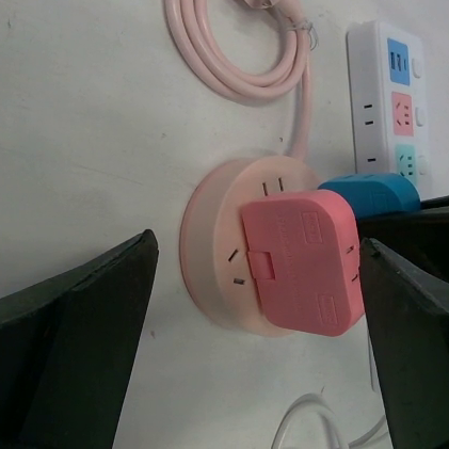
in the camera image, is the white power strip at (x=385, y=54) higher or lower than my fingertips higher
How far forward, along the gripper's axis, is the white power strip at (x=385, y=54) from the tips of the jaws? 20.7 cm
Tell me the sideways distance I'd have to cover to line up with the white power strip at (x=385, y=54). 8.9 cm to the right
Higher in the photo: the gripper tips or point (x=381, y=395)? the gripper tips
